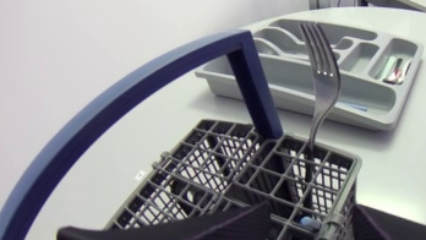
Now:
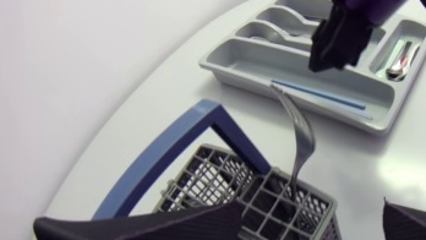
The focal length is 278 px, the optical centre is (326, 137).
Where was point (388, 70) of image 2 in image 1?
[385, 79]
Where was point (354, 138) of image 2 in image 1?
[359, 137]
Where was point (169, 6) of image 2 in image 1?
[163, 23]
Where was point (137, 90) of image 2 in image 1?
hidden
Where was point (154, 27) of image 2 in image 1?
[147, 42]
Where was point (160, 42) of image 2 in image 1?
[151, 58]
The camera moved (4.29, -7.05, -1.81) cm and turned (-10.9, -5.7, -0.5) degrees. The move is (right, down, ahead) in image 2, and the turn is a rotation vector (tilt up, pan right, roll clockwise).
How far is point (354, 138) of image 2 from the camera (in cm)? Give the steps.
In image 1: (359, 137)
Lens distortion: small
With the camera's turn undone = (359, 137) rotated by (10.9, 5.7, 0.5) degrees = (389, 83)
Parallax in y = 83 − 138 = -55 px
Pixels from centre = 83 − 137 = -54 px
Depth = (focal length × move down − pixels from centre × move ahead) / parallax = (278 × (-7.05) − (-54) × (-1.81)) / (-55) = (-1959.9 − 97.74) / (-55) = -2057.64 / (-55) = 37.4 cm
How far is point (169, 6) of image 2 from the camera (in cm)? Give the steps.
In image 1: (163, 23)
Lens distortion: too large to triangulate
Depth ≈ 57.8 cm
